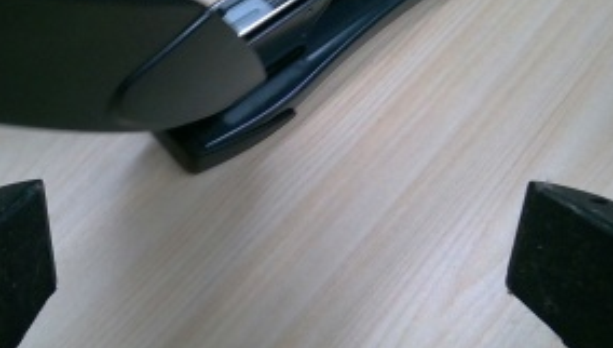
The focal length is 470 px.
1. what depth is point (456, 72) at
It's about 223 millimetres away.
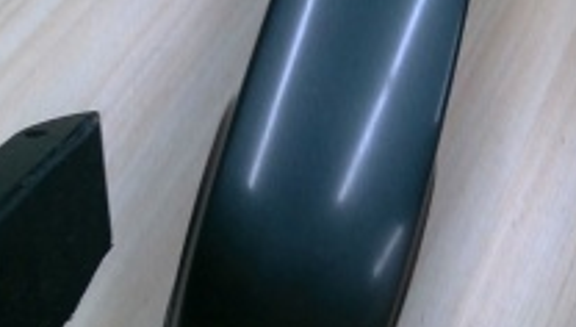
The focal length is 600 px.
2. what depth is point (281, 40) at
It's about 107 millimetres away.
